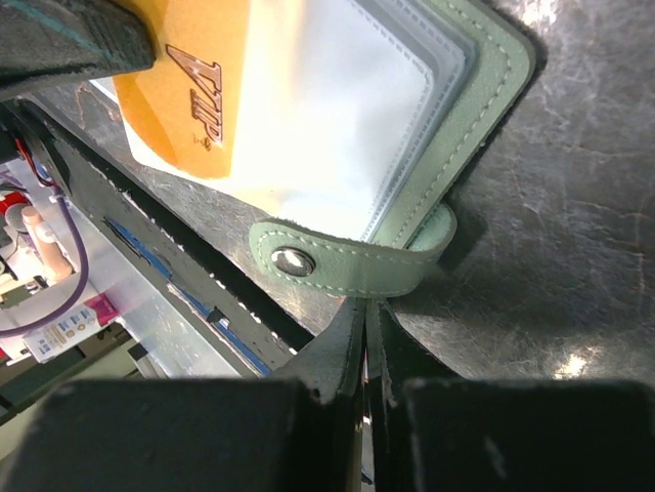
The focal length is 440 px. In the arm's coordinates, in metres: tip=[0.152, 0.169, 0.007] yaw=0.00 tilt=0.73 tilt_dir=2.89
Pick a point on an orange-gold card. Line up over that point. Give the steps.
Orange-gold card: at (178, 96)
Where the gripper would land: (371, 294)
Error right in the picture ≈ -0.058 m
Error up in the picture ≈ 0.060 m
Picture right, in the arm's axes = (cos(yaw), sin(yaw)) = (cos(0.00), sin(0.00)) = (1.000, 0.000)
Picture up, in the arm's axes = (-sin(yaw), cos(yaw)) = (0.000, 1.000)
Move = error right × picture right + error up × picture up = -0.058 × (1.000, 0.000) + 0.060 × (0.000, 1.000) = (-0.058, 0.060) m
New position = tip + move = (0.152, 0.169) + (-0.058, 0.060) = (0.094, 0.229) m
Length of the move = √((-0.058)² + 0.060²) = 0.083 m
Lined up to begin with (within 0.02 m)? 0.083 ≥ 0.02, so no
